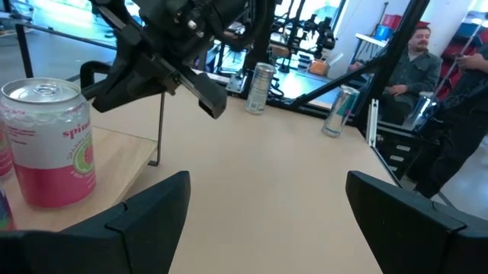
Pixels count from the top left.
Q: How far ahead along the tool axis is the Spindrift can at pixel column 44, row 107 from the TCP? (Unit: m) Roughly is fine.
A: Approximately 0.10 metres
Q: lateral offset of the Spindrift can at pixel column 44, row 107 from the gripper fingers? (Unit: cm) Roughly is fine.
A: Left 18 centimetres
